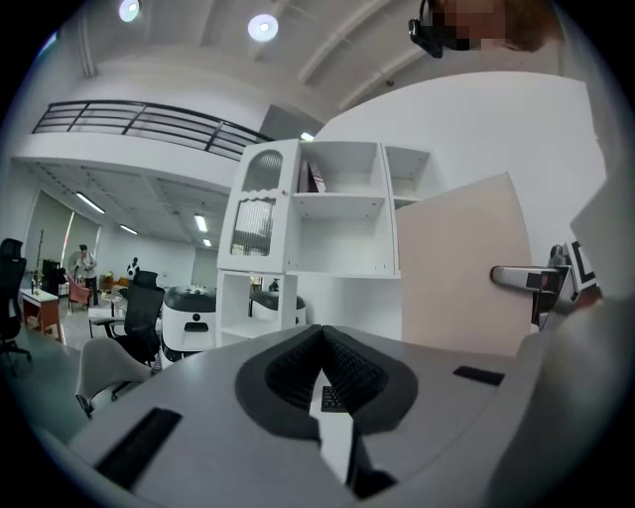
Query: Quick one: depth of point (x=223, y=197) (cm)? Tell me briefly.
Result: From the viewpoint of this photo, point (x=223, y=197) is 236.4 centimetres away.
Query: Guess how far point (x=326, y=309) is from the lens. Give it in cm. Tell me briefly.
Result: Seen from the camera, point (x=326, y=309) lies at a depth of 139.4 centimetres.
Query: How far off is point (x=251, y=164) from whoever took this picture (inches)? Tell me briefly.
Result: The distance between the lens and point (x=251, y=164) is 25.1 inches.
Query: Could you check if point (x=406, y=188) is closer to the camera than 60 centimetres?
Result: Nope.
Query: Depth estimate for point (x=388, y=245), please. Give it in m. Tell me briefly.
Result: Seen from the camera, point (x=388, y=245) lies at a depth of 0.541 metres.
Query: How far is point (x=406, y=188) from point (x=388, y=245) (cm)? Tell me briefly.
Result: Measured in 3D, the distance from point (x=406, y=188) to point (x=388, y=245) is 54.0 centimetres.
